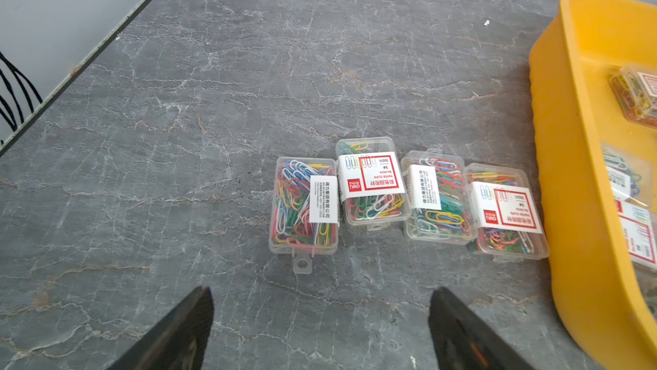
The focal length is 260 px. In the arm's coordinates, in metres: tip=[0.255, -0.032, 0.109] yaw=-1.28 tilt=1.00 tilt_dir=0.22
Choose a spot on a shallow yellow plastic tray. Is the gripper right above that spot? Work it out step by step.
Shallow yellow plastic tray: at (606, 31)
Going straight down, the gripper lands at: (306, 302)
Gap right in the image ≈ 0.332 m
Gap up in the image ≈ 0.250 m
Image right, in the arm's axes = (cos(yaw), sin(yaw)) = (cos(-1.28), sin(-1.28)) = (0.287, -0.958)
Image up, in the arm's axes = (-sin(yaw), cos(yaw)) = (0.958, 0.287)
Move = gap right · image right + gap up · image up = 0.332 · (0.287, -0.958) + 0.250 · (0.958, 0.287) = (0.335, -0.246) m
Target = tip + move = (0.255, -0.032) + (0.335, -0.246) = (0.590, -0.278) m
Distance to move = √(0.335² + (-0.246)²) = 0.416 m
Lined up (within 0.02 m)? 0.416 ≥ 0.02, so no
